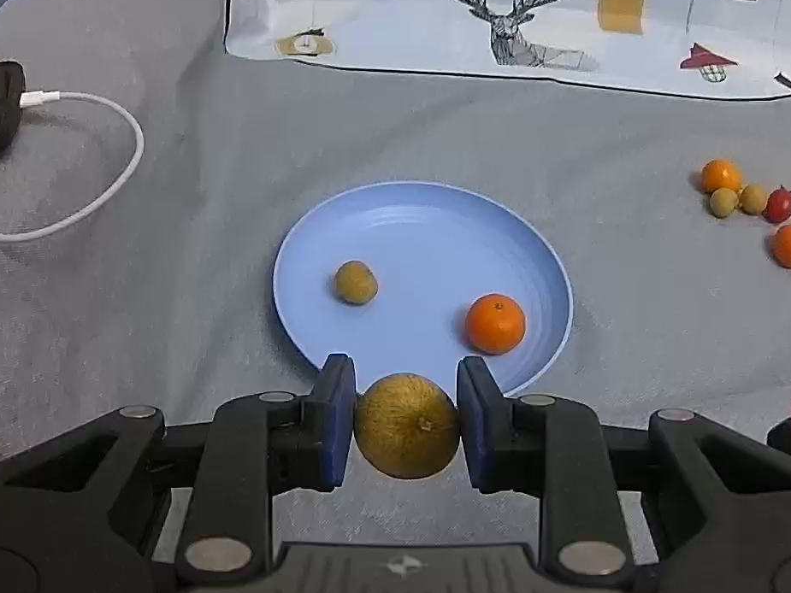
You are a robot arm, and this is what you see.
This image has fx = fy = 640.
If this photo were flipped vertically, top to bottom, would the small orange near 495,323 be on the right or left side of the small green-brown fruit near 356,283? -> right
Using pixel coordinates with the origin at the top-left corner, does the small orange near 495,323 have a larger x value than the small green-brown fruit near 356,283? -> yes
